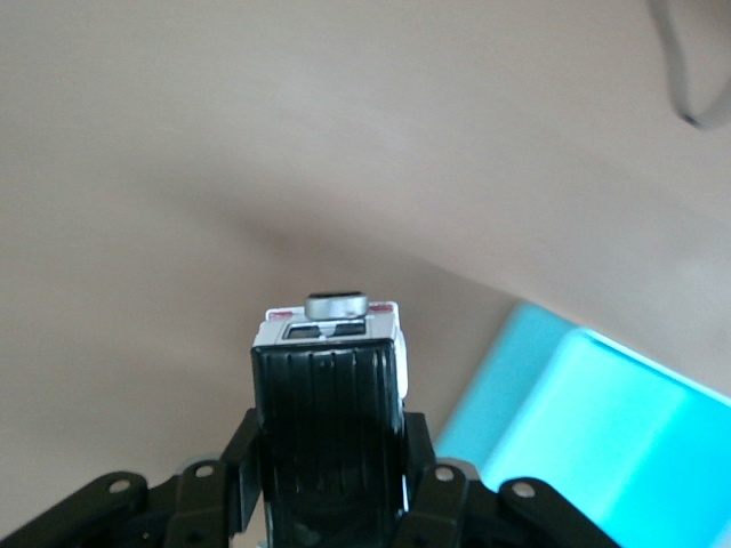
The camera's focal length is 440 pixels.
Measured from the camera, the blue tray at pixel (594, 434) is 18.4 inches away.
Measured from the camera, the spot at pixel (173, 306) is 15.3 inches away.
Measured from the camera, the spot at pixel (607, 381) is 17.8 inches away.
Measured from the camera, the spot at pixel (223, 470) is 4.6 inches away.
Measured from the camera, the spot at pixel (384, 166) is 14.9 inches away.
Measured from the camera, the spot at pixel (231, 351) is 15.9 inches away.
